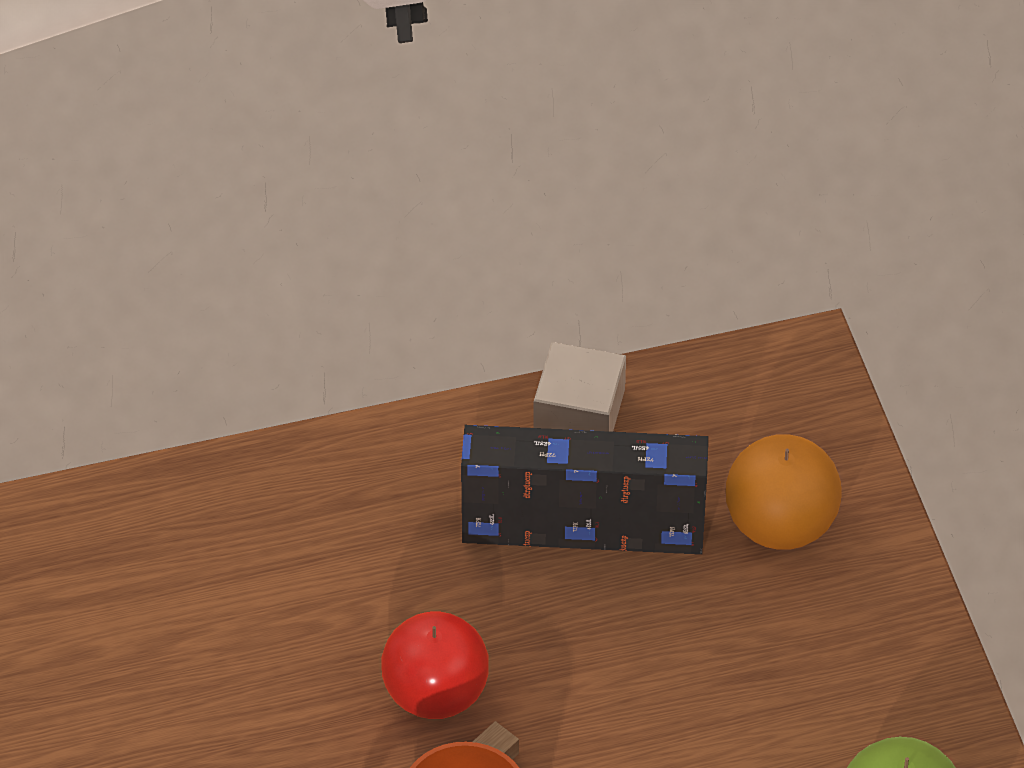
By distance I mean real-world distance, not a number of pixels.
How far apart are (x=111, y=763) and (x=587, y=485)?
14.78 inches

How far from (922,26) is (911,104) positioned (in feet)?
0.36

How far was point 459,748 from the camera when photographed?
259.5cm

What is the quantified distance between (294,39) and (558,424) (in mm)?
1296

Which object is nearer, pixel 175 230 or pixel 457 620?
pixel 457 620

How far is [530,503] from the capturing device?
9.060 feet

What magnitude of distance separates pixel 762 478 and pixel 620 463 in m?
0.10

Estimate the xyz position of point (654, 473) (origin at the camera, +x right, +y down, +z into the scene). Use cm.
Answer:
(9.7, 6.1, 272.8)

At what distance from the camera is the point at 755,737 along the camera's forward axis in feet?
8.86

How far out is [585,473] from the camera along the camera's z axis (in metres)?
2.73

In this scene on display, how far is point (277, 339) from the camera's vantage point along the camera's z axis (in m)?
3.81

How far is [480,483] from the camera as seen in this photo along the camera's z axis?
108.16 inches

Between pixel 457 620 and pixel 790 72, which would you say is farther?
pixel 790 72

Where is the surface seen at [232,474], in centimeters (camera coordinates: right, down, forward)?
(-19.9, 6.4, 284.1)

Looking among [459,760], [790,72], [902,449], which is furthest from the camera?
[790,72]

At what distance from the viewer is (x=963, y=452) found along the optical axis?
372.3 centimetres

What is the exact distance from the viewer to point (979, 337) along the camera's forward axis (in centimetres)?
381.1
